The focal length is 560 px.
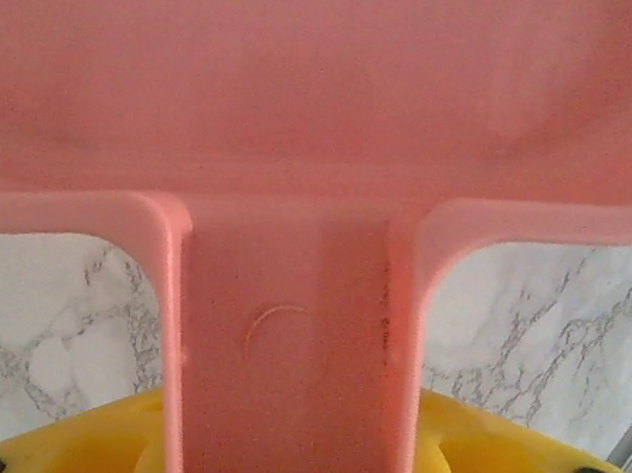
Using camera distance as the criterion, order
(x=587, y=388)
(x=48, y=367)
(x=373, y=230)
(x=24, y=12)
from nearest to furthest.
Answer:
1. (x=373, y=230)
2. (x=24, y=12)
3. (x=48, y=367)
4. (x=587, y=388)

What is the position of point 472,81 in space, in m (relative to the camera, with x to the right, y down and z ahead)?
(0.024, -0.023, 0.085)

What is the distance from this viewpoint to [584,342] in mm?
154

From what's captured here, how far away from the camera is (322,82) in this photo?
3.26 inches

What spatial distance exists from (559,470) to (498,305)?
0.272ft

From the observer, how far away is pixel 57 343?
0.14 m

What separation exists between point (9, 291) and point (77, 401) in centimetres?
3.6

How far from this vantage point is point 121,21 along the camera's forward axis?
0.255 feet

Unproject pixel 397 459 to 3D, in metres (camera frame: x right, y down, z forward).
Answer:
(0.008, 0.023, 0.058)

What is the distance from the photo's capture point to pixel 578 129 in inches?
3.33

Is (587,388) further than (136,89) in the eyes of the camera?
Yes

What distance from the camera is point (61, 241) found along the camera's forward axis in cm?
12.4

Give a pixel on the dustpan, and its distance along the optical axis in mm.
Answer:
[286, 68], 82 mm

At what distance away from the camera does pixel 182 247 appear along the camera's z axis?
0.175 ft

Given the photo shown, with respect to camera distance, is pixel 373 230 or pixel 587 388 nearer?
pixel 373 230

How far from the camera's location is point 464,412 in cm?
7.9

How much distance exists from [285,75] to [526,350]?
0.355ft
